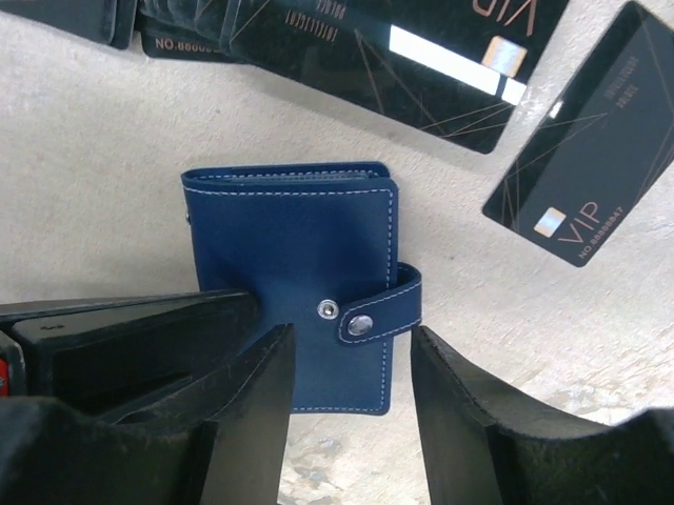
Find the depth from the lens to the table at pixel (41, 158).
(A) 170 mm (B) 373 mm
A
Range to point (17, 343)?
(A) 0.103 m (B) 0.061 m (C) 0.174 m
A
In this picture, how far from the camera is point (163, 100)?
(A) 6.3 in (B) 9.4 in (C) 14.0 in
A
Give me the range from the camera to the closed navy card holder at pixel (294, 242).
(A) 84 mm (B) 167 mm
B
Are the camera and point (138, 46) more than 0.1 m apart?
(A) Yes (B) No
A
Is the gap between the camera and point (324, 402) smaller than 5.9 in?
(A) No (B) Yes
A
